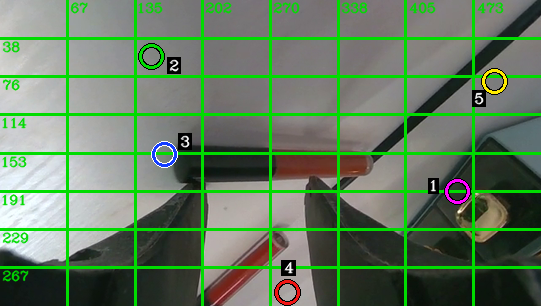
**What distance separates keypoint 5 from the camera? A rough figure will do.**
The depth is 0.20 metres.

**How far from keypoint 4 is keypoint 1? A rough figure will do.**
They're about 0.17 metres apart.

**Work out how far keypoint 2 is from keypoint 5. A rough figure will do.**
It comes to 0.19 metres.

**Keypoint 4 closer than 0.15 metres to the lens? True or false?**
False

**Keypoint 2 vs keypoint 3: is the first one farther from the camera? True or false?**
False

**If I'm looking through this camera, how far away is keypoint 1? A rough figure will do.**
Around 0.28 metres.

